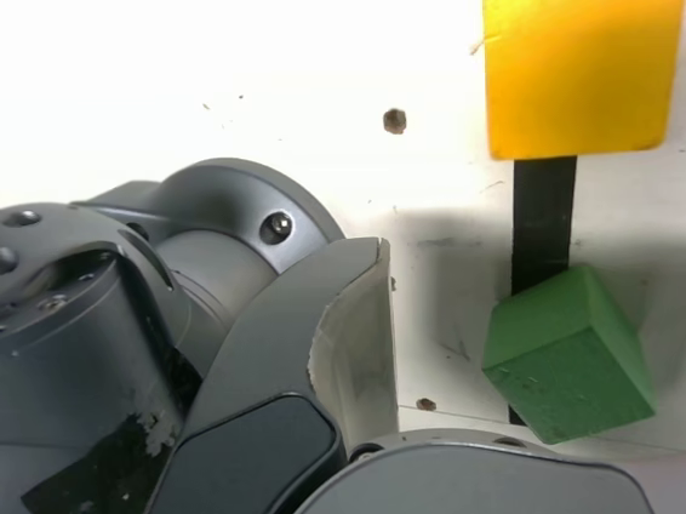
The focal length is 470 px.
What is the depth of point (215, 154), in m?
0.195
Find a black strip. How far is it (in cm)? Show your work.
Location: (542, 224)
Opposite edges: (513, 225), (571, 226)
Span in pixels = sqrt((571 - 513)^2 + (226 - 225)^2) = 58 px
Real span ≈ 2.0 cm
Depth = focal length * real span / span in pixels = 470 * 2.0 / 58 = 16.2 cm
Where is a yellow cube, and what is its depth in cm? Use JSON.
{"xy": [581, 69], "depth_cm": 10.5}
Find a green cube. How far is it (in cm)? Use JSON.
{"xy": [571, 354], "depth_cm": 14.4}
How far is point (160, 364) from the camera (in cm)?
13.3
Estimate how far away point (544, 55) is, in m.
0.106
